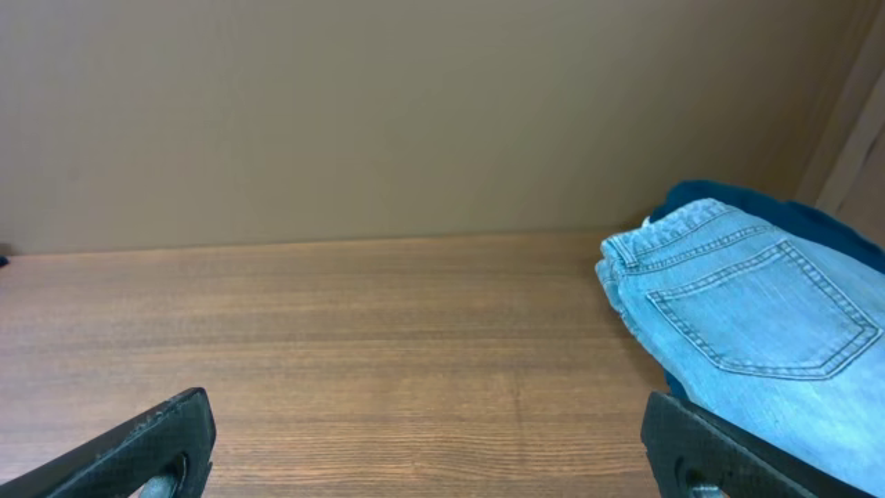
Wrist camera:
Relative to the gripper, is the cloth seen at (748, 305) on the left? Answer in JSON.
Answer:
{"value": false}
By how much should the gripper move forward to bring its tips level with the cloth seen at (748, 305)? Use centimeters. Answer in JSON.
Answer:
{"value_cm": 25.8}
